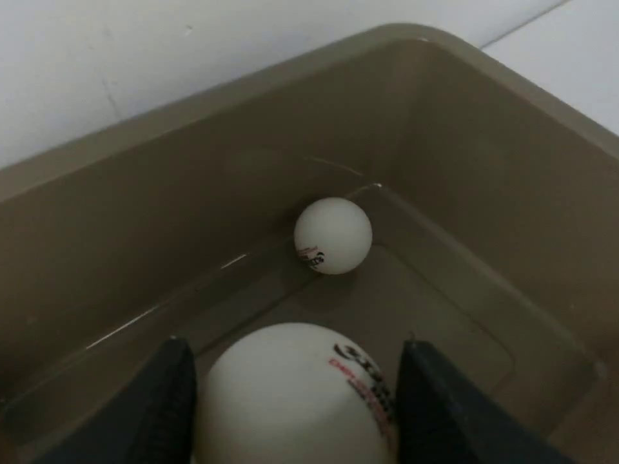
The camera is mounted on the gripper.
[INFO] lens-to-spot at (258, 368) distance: 0.113 m.
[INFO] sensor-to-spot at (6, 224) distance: 0.191 m.
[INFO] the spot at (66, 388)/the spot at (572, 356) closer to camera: The spot at (66, 388).
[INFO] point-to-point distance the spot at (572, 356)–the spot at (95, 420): 0.270 m.
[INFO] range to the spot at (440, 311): 0.302 m.
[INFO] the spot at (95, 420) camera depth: 0.084 m.
